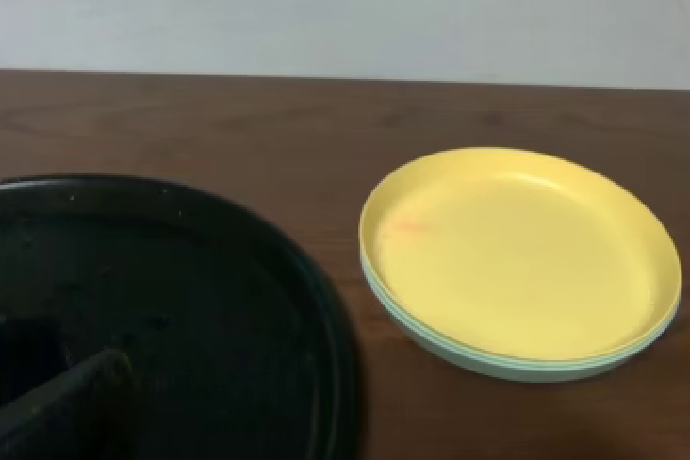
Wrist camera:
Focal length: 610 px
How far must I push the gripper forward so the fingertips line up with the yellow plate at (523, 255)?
Still 0.247 m.

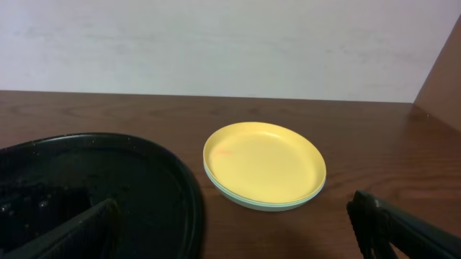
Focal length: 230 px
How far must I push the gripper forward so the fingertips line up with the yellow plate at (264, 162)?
Still 0.249 m.

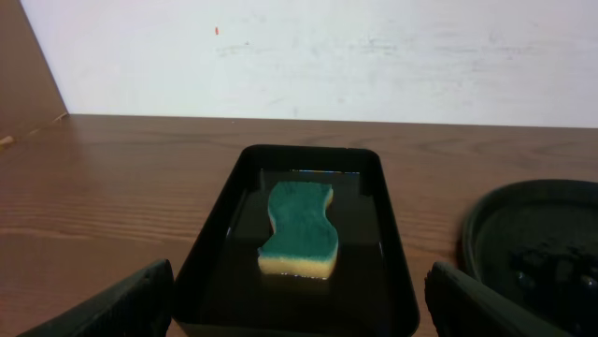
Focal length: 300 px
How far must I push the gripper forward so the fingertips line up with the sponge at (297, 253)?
Still 0.143 m.

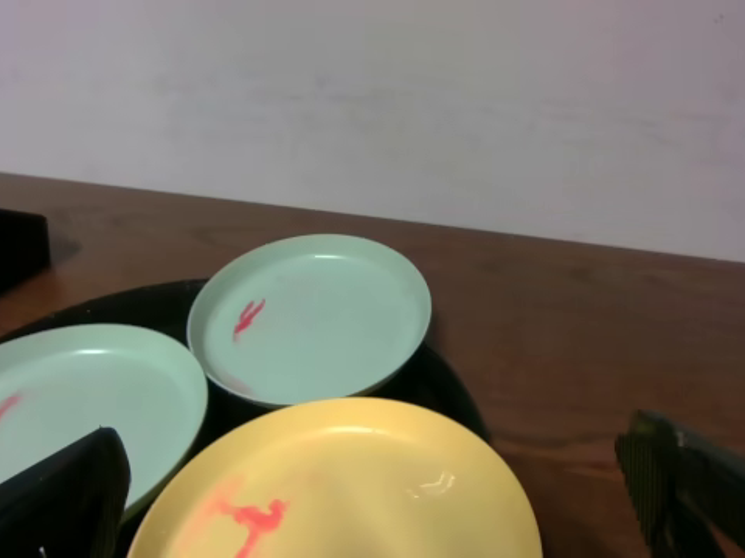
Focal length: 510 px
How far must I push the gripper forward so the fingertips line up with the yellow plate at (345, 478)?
Still 0.131 m.

